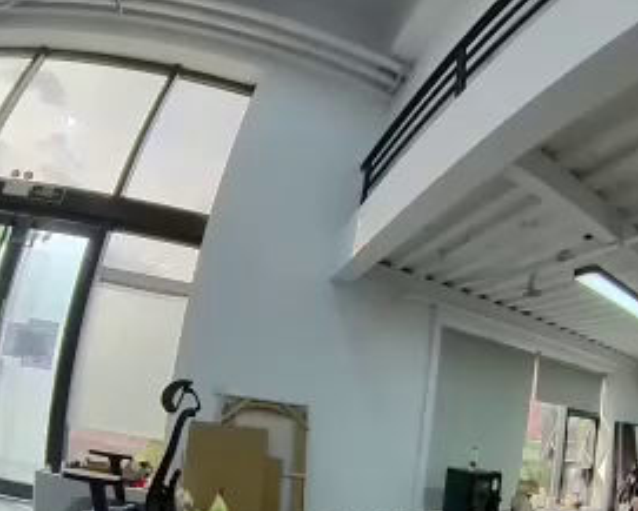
Comparing how far the surface at (x=149, y=189) and the office chair seen at (x=170, y=505) are from the camera, the nearer is the office chair seen at (x=170, y=505).
The estimated depth of the surface at (x=264, y=347) from the camera is 2.9 m.
The surface at (x=625, y=344) appears at a camera distance of 3.7 m.
